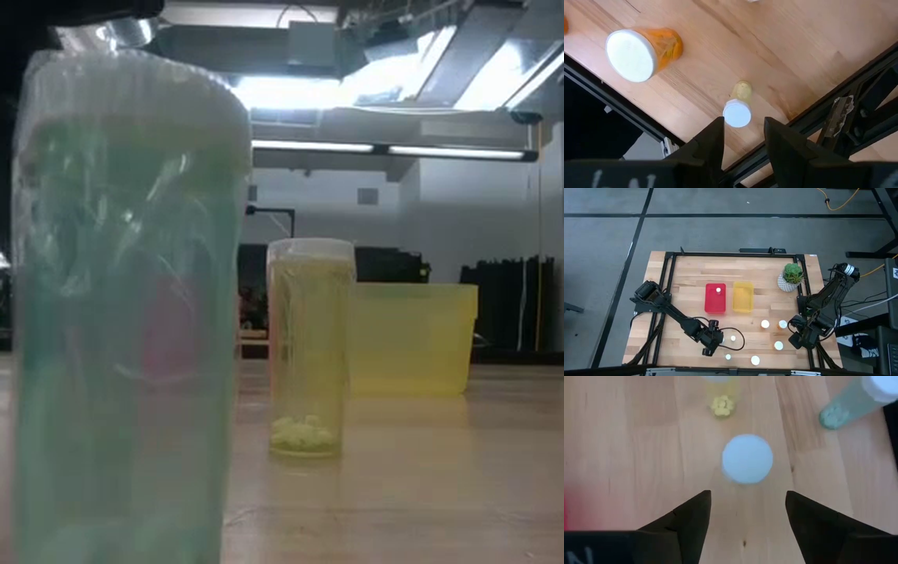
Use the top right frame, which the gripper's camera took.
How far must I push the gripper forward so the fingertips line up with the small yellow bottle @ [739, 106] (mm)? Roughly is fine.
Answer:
Looks like 39 mm.
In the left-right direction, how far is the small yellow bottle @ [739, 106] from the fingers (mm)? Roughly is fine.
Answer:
Close to 3 mm left.
